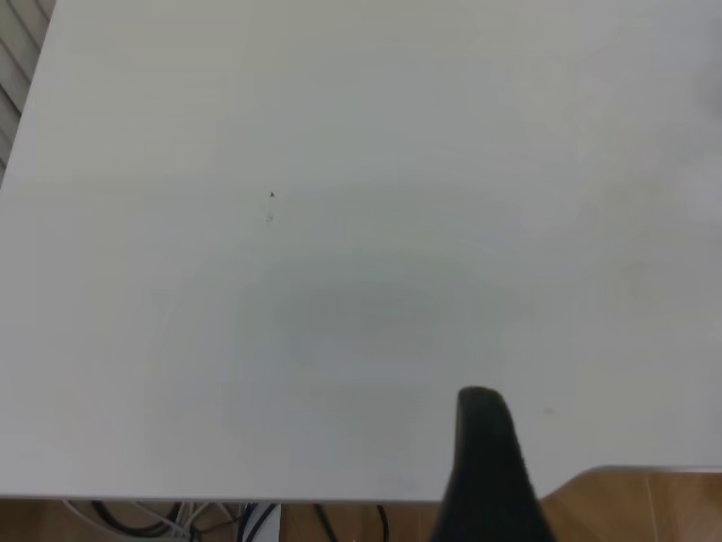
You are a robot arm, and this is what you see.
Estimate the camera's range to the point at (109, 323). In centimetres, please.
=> About 51.2 centimetres.
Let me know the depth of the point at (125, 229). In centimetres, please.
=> About 54.5 centimetres.
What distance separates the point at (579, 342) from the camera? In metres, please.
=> About 0.500 metres.
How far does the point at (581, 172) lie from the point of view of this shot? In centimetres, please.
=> About 56.0 centimetres.
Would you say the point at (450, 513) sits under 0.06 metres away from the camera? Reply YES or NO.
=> NO.
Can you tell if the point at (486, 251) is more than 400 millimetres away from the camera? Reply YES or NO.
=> YES.
